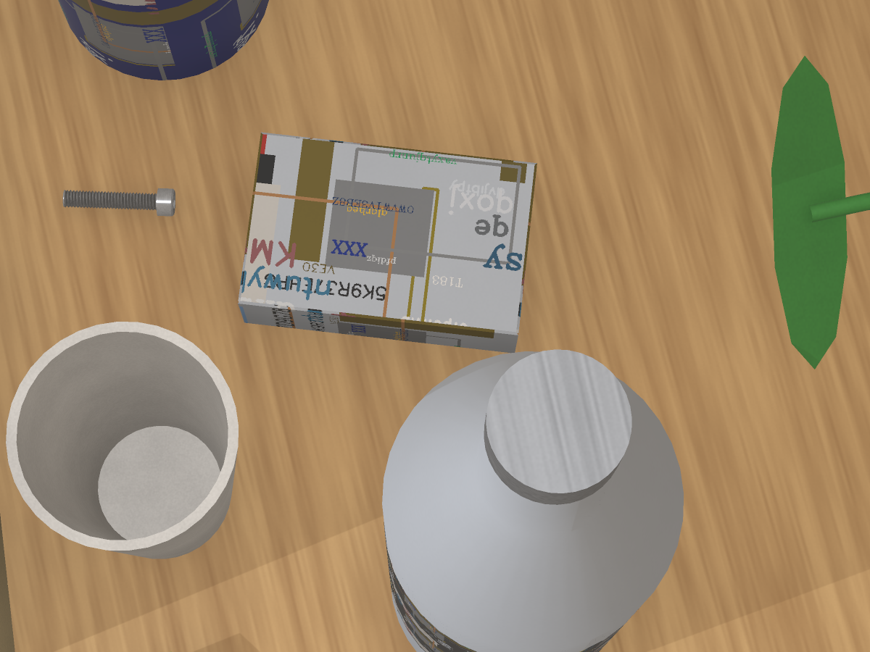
(1) Camera-to-cup at pixel x=125, y=440 range? Answer in a sentence.
Solution: The depth is 79.6cm.
(2) Tell me whether the box at pixel x=387, y=243 is closer to the camera than the bottle at pixel x=528, y=507. Reply YES or NO.
Solution: NO
(3) Does the surface at x=74, y=419 sit beyond the 100cm mark from the camera? Reply YES or NO.
Solution: NO
(4) The box at pixel x=387, y=243 is how far from the cup at pixel x=125, y=440? Answer in a sentence.
Solution: They're about 10.9cm apart.
(5) So how far away from us is the bolt at pixel x=123, y=201 in this picture? Tell me briefly.
Solution: Approximately 81.1cm.
(6) Say the depth of the surface at x=373, y=532. Tell me briefly.
Solution: Depth: 79.5cm.
